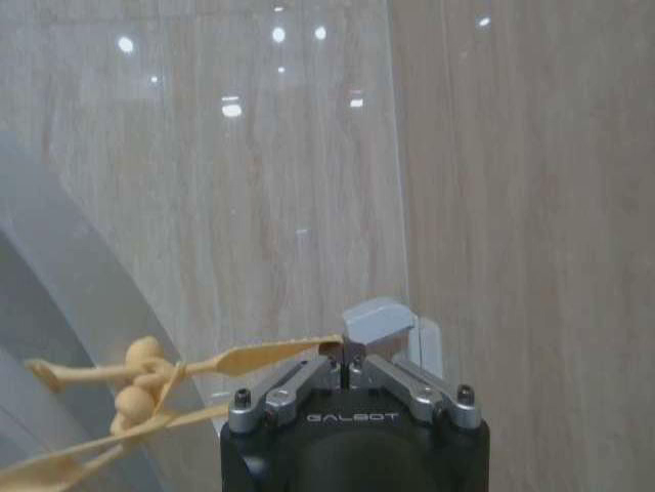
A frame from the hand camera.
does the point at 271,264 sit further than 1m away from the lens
No.
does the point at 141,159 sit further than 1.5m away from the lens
No.
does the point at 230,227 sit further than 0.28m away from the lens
Yes.
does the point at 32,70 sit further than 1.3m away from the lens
No.
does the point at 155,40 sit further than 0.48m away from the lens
Yes.
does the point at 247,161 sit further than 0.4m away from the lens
Yes.
